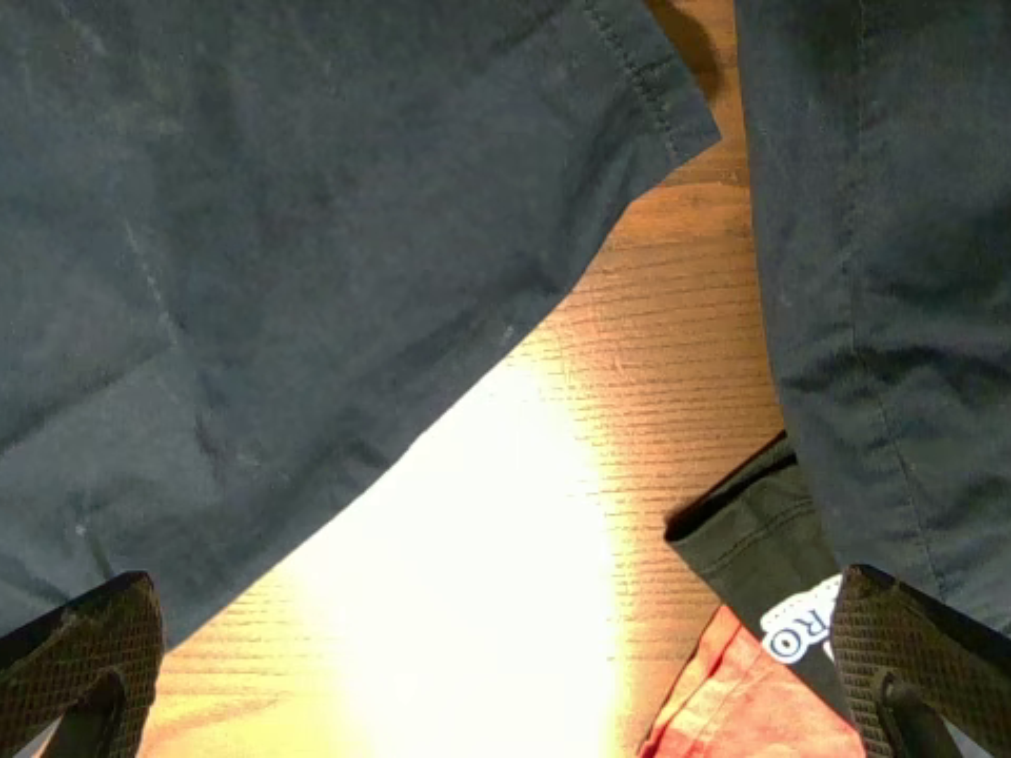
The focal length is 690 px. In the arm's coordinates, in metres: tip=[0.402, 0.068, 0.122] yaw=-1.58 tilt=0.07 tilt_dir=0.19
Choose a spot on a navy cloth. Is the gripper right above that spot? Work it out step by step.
Navy cloth: at (213, 220)
Where the gripper would land: (499, 342)
Offset right in the picture: about -0.086 m
Offset up in the picture: about 0.037 m
Picture right, in the arm's axes = (cos(yaw), sin(yaw)) = (cos(-1.58), sin(-1.58)) = (-0.009, -1.000)
Picture up, in the arm's axes = (-sin(yaw), cos(yaw)) = (1.000, -0.009)
Move = offset right * picture right + offset up * picture up = -0.086 * (-0.009, -1.000) + 0.037 * (1.000, -0.009) = (0.038, 0.086) m
Target = tip + move = (0.402, 0.068) + (0.038, 0.086) = (0.440, 0.154) m
Distance to move = sqrt(0.038^2 + 0.086^2) = 0.094 m
Lined up (within 0.02 m)? 0.094 >= 0.02, so no
